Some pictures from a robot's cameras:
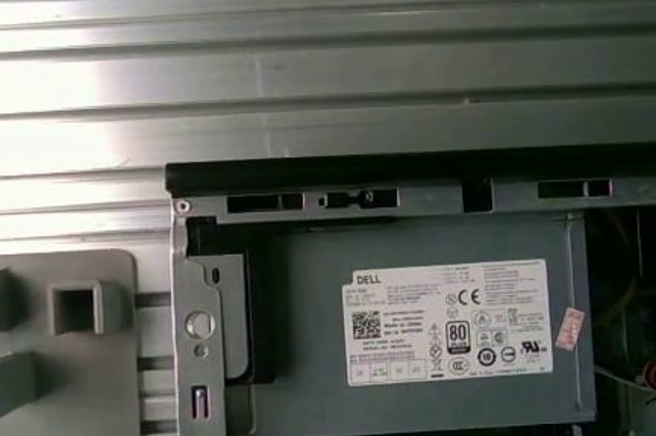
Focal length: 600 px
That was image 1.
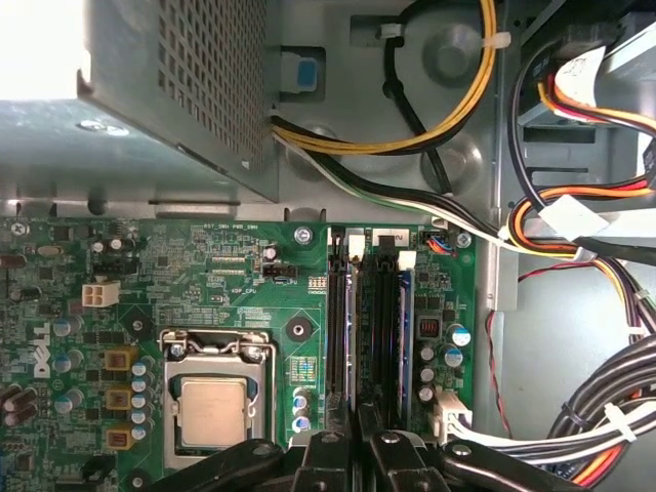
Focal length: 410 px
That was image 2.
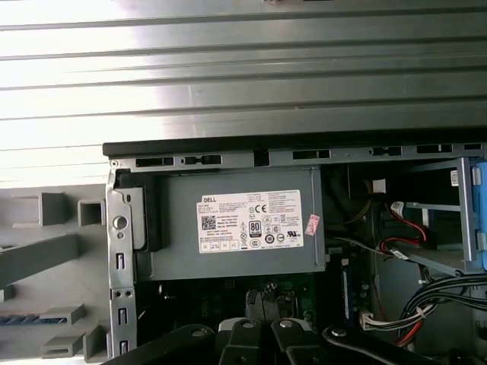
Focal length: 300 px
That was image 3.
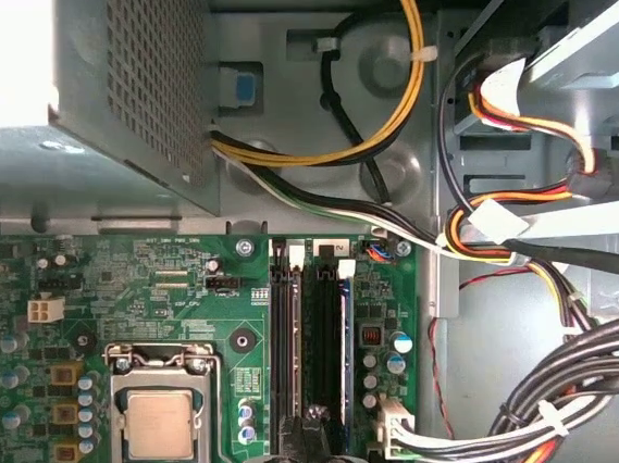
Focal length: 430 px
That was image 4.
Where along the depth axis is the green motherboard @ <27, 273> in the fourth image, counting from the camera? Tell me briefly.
202 mm.
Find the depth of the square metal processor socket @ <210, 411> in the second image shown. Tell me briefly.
The depth is 183 mm.
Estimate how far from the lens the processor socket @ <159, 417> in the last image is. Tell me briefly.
About 196 mm.
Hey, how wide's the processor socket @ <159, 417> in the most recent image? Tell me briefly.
The processor socket @ <159, 417> in the most recent image: about 31 mm.
